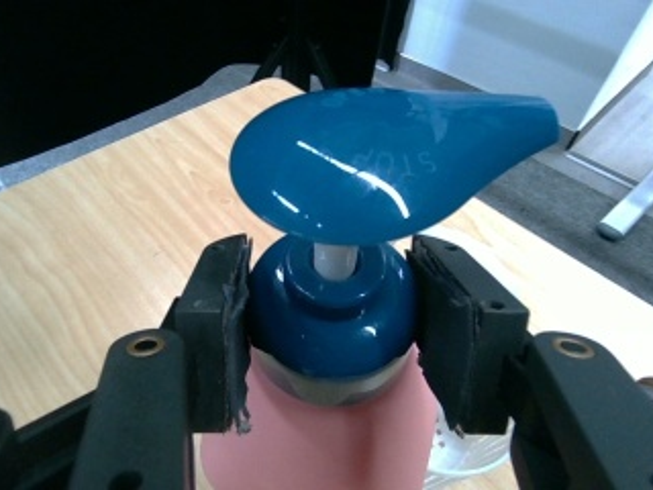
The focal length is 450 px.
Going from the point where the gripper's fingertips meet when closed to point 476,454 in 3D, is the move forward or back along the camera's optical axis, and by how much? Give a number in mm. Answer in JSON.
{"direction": "forward", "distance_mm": 185}

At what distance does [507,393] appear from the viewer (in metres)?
0.077

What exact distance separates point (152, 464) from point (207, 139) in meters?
0.504

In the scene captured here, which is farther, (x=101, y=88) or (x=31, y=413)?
(x=101, y=88)

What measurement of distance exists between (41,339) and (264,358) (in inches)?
12.90

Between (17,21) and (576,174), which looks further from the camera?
(576,174)

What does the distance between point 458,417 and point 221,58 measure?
5.106ft

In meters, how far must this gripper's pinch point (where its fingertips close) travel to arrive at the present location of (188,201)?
0.364

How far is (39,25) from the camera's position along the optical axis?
3.244 feet

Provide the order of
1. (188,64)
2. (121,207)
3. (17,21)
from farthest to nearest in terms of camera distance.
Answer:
(188,64)
(17,21)
(121,207)

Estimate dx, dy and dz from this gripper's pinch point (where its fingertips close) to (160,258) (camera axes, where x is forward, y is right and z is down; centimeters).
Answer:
(28.3, -15.2, 0.6)

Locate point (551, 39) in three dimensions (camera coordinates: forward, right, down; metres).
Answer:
(1.426, 0.696, -0.637)

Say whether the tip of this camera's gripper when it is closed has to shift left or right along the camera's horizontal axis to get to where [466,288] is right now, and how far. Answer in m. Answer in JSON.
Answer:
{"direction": "right", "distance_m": 0.025}

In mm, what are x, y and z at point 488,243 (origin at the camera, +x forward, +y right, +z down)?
(434, 153, -1)

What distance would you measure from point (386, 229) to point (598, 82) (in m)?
1.629

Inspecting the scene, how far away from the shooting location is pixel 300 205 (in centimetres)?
6.4

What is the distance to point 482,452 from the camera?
0.982ft

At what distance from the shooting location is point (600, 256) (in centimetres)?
124.0

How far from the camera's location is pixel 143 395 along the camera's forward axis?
0.056 meters

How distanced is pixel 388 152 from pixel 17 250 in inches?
17.36

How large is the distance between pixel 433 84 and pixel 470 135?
187.9cm

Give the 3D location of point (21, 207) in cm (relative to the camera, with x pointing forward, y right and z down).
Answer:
(42.5, -31.0, -3.8)

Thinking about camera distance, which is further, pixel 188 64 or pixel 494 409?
pixel 188 64

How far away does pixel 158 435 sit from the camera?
0.164ft

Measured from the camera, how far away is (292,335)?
0.286 feet

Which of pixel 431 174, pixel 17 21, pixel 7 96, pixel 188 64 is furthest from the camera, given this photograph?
pixel 188 64

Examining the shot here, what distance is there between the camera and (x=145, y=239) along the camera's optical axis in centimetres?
40.8
